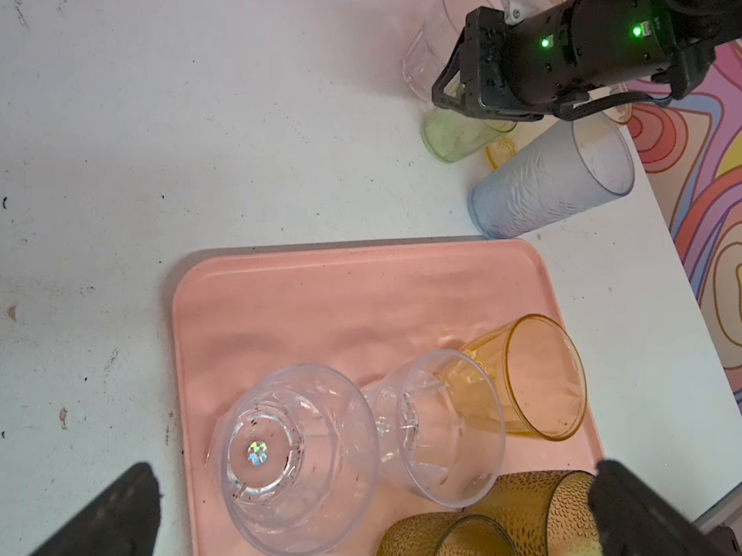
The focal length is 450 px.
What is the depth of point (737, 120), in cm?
66.4
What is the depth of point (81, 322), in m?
0.270
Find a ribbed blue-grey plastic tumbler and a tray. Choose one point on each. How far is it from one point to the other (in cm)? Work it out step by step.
Ribbed blue-grey plastic tumbler: at (572, 170), depth ≈ 36.8 cm
Tray: at (355, 312), depth ≈ 36.3 cm
Offset across the image ≈ 20.9 cm
Depth offset = 36.8 - 36.3 = 0.5 cm
Total distance = sqrt(offset across the image^2 + depth offset^2) = sqrt(20.9^2 + 0.5^2) = 20.9 cm
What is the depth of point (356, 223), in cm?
39.8
